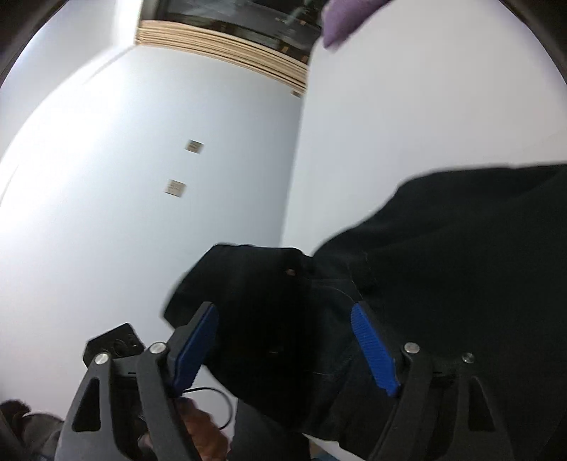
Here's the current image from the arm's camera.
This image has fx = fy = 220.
1. How far off is the spot at pixel (447,296) from whoever took this picture? Measure in centimeters.
approximately 12.4 cm
2. Which is nearer to us in this shot, the spot at pixel (458,230) or the spot at pixel (403,278)?
the spot at pixel (458,230)
3. does the spot at pixel (423,276) sit closer to the lens than the spot at pixel (453,277) does
Write 1 for yes and 0 for no.
0
4. Distance of the spot at pixel (422,292) from the lens? Measure in centimeters.
approximately 14.5 cm
5. Can you tell how far the spot at pixel (444,273) is from the camera? Measure in centimeters.
approximately 13.1 cm
6. What's the as-the-crow-flies distance from the spot at pixel (423,276) to the spot at pixel (447,296)? Measure in centimeters.
approximately 2.8 cm
